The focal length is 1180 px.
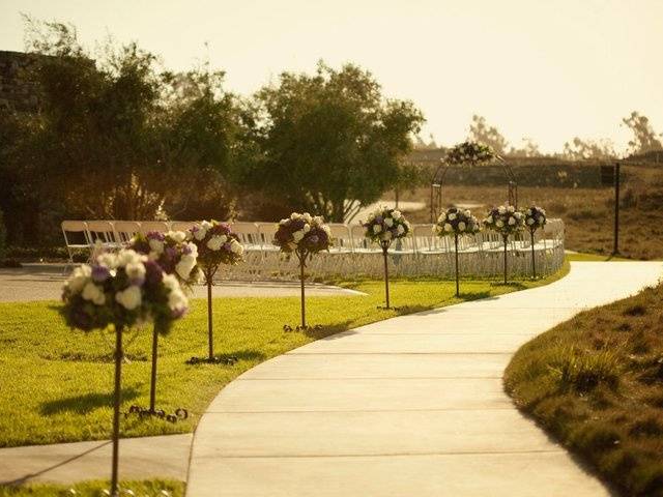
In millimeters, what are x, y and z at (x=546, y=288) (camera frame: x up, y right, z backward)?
(-744, 4008, -21986)

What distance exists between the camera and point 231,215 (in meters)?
34.1

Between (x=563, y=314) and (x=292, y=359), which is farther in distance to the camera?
(x=563, y=314)

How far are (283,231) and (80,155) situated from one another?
1735 centimetres

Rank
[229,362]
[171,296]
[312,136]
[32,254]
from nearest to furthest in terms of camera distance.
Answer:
1. [171,296]
2. [229,362]
3. [32,254]
4. [312,136]

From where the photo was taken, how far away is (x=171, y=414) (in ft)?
29.3

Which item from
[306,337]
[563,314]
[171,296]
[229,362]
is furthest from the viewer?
[563,314]

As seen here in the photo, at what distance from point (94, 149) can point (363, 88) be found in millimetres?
12201

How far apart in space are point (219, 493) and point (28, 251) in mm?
25734

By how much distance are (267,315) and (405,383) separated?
6389mm

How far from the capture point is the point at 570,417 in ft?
27.5

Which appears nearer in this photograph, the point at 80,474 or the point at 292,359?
the point at 80,474

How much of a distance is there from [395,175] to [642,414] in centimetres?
3141

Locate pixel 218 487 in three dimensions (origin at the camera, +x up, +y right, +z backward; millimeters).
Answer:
(-1370, -651, -6749)

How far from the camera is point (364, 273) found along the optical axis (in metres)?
26.6

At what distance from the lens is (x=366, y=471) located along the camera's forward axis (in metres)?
7.15

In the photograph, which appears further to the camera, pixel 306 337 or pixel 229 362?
pixel 306 337

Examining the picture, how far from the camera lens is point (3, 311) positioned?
1657cm

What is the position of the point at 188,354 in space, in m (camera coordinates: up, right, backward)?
(-1.16, -1.56, -12.80)

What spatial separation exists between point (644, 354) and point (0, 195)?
2538cm

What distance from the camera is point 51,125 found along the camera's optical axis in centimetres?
3228

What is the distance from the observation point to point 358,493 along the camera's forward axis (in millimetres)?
6623

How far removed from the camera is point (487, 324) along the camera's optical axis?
15.3 m
